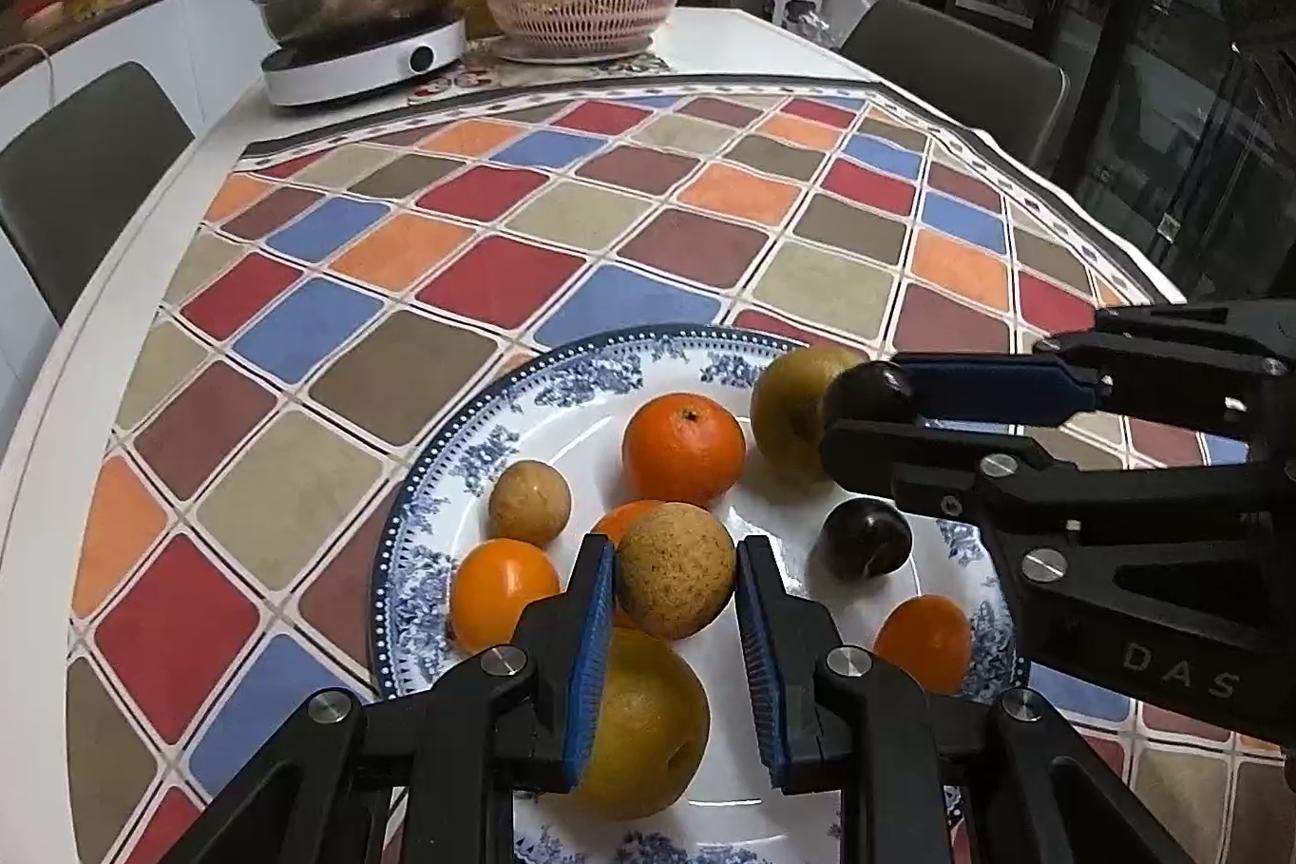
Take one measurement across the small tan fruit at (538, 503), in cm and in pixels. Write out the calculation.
True span ≈ 2.6 cm
Endpoints: (490, 493), (570, 510)
Apparent span = sqrt((570 - 490)^2 + (510 - 493)^2) = 82 px
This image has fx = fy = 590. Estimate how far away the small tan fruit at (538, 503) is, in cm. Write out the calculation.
Depth = focal length * true span / apparent span = 590 * 2.6 / 82 = 18.7 cm
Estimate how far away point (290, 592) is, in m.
0.164
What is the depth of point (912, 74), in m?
0.647
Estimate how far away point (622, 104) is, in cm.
47.1
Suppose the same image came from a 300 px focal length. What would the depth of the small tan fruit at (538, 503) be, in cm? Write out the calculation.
Depth = focal length * true span / apparent span = 300 * 2.6 / 82 = 9.5 cm
